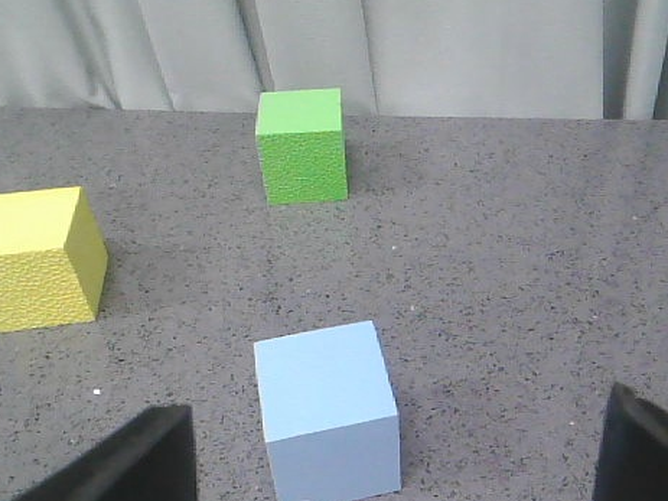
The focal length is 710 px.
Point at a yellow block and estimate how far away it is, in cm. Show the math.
Position in the image: (31, 257)
Opposite edges: (23, 191), (40, 327)
Span in pixels = sqrt((40 - 23)^2 + (327 - 191)^2) = 137 px
True span: about 8.5 cm
Distance = focal length * true span / span in pixels = 710 * 8.5 / 137 = 44.1 cm
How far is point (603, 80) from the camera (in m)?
0.606
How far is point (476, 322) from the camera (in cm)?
43.8
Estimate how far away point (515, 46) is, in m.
0.581
